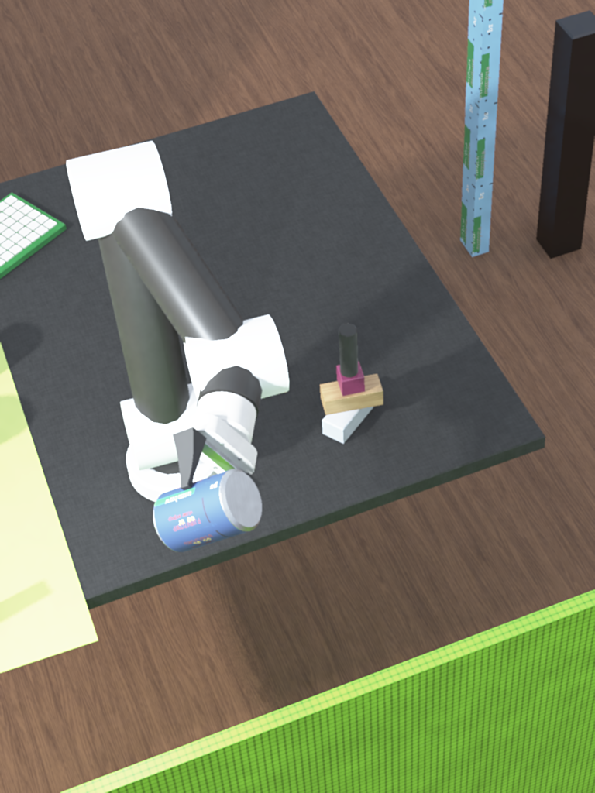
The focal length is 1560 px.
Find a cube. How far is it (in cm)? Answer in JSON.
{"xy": [351, 382], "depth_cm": 219.5}
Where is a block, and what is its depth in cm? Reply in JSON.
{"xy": [351, 401], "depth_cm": 222.0}
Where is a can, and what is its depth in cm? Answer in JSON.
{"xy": [208, 511], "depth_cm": 176.7}
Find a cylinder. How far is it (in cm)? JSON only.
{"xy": [348, 350], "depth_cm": 214.9}
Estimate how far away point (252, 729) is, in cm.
180.9
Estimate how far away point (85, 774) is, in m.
2.866
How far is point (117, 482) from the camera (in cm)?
221.2
